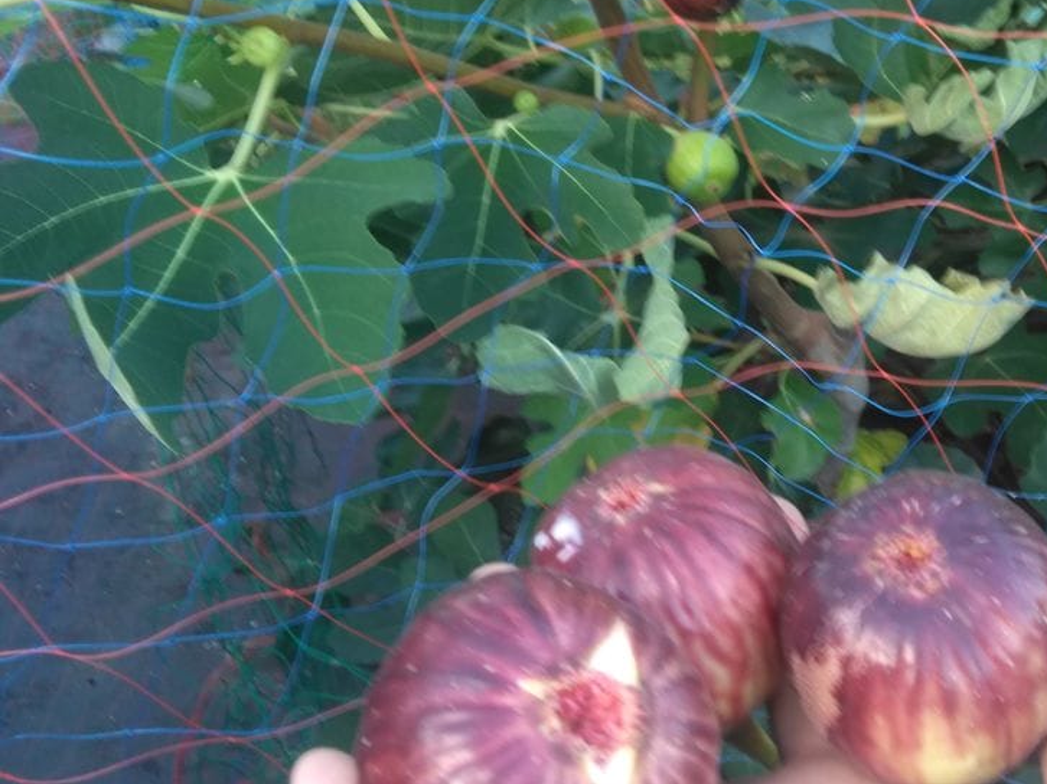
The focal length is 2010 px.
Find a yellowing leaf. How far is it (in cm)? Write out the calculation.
Pixel: (920, 307)
Edges: (815, 293), (1021, 317)
Size in pixels = sqrt((1021 - 815)**2 + (317 - 293)**2) = 207 px
Actual size ~ 7.6 cm
Depth = focal length * actual size / size in pixels = 2010 * 7.6 / 207 = 73.8 cm
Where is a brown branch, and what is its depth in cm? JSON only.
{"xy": [306, 32], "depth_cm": 68.9}
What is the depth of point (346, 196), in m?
0.690
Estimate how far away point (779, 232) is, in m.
0.861
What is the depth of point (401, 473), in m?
0.894
